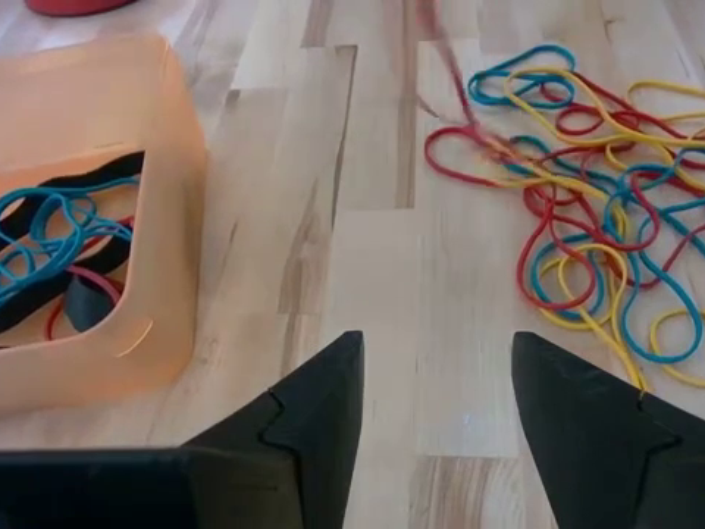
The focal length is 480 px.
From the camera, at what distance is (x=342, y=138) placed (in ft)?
0.97

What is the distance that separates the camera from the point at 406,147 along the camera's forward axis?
0.28m

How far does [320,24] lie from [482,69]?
135 mm

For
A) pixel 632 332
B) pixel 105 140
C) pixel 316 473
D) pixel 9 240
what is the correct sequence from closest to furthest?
pixel 316 473 → pixel 632 332 → pixel 9 240 → pixel 105 140

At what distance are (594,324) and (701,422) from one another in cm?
15.5

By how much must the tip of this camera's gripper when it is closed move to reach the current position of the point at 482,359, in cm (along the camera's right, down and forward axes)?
(3.8, 2.2, 9.8)

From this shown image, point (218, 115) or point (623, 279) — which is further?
point (218, 115)

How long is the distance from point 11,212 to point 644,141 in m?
0.36

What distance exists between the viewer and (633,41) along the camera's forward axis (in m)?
0.30

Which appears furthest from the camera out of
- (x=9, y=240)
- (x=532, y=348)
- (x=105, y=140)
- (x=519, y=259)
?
(x=105, y=140)

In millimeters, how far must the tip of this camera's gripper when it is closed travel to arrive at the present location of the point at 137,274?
125

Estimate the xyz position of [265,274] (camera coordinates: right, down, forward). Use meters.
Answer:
(-0.044, 0.005, 0.250)

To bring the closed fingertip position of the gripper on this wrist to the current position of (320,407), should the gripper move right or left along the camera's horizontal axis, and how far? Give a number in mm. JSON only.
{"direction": "left", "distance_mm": 25}

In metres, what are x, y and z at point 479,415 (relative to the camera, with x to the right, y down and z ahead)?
(0.053, 0.063, 0.194)

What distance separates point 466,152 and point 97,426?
0.23 meters

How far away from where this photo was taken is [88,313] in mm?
231

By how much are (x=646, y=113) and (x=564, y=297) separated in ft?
0.45

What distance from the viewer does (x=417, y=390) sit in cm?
20.4

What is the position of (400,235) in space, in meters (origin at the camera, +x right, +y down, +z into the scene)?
(0.026, -0.015, 0.250)

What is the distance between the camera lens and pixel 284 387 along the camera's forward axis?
7.7 cm

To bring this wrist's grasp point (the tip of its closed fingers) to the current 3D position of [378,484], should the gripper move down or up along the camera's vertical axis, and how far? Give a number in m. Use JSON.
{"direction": "down", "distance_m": 0.067}

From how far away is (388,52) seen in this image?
1.104ft

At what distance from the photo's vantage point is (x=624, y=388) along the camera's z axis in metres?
0.07

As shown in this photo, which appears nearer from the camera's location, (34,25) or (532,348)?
(532,348)

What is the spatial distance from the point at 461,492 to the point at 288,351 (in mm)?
97

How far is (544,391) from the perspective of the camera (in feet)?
0.28

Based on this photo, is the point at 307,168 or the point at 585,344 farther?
the point at 307,168
